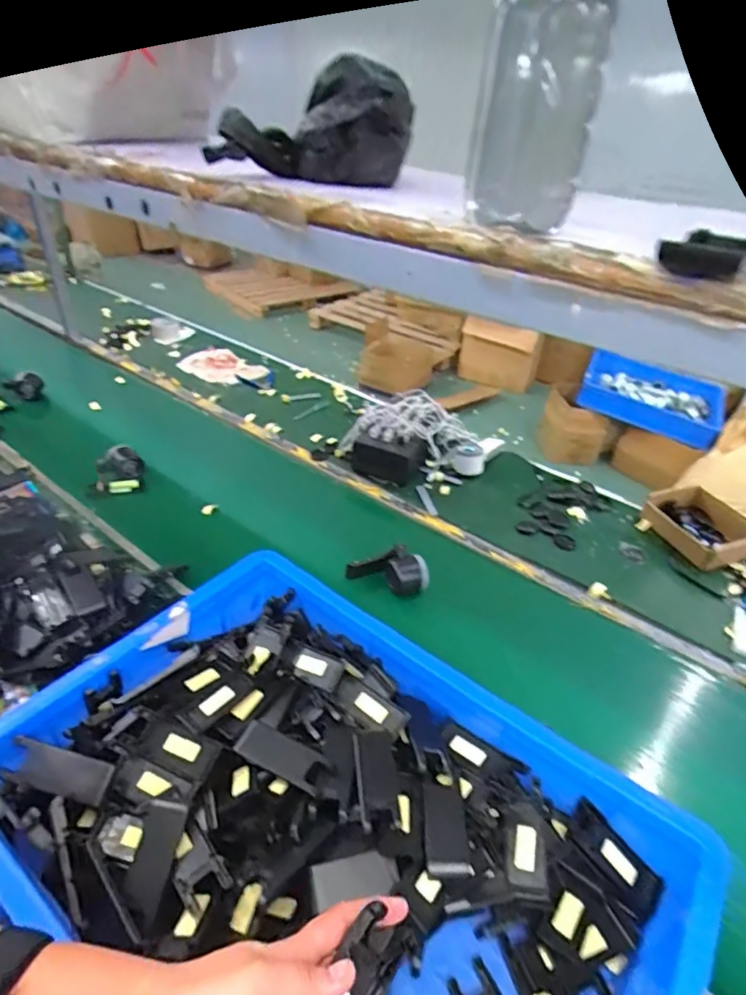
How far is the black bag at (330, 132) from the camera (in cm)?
44.9
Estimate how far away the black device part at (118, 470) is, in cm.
109.1
